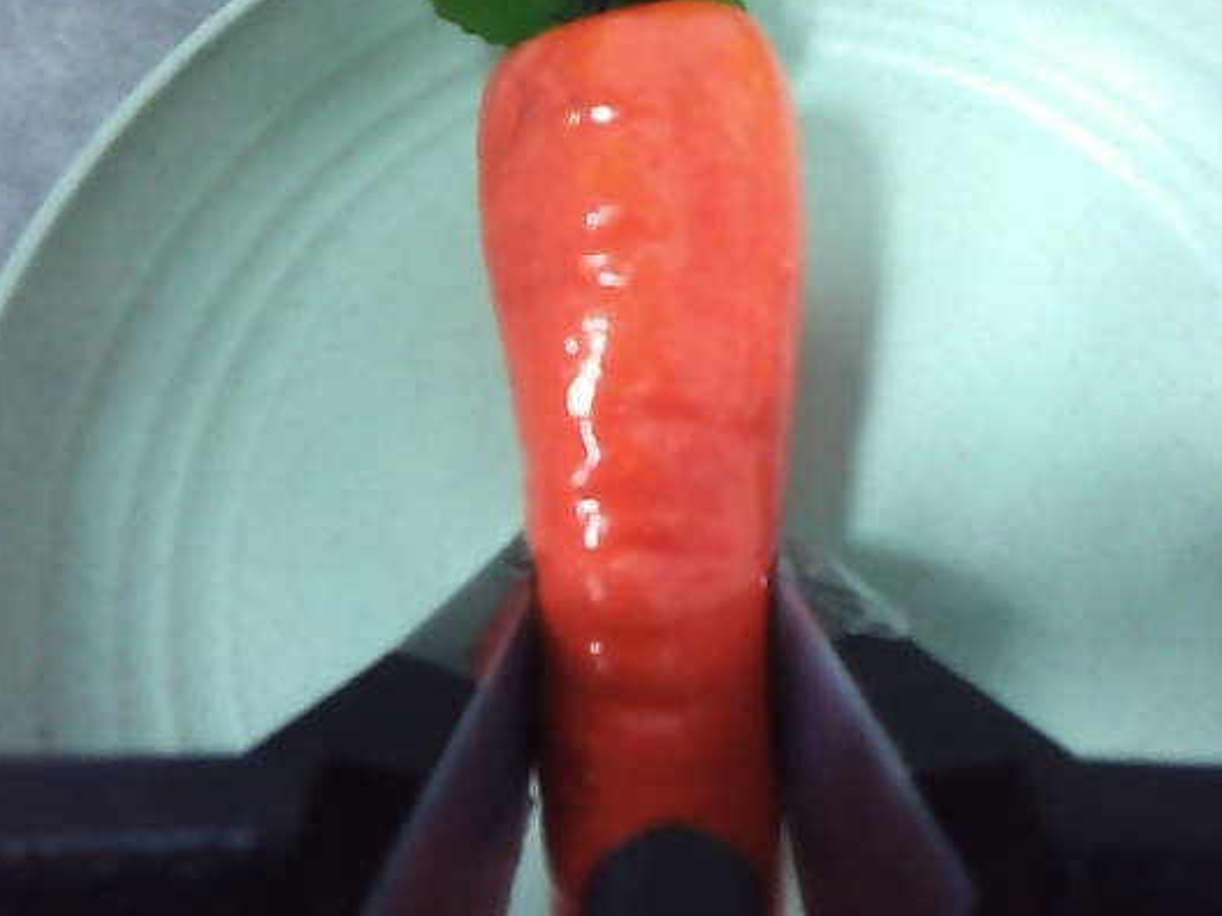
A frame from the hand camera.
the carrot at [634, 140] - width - 29 mm
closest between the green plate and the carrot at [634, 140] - the carrot
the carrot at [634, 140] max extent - 85 mm
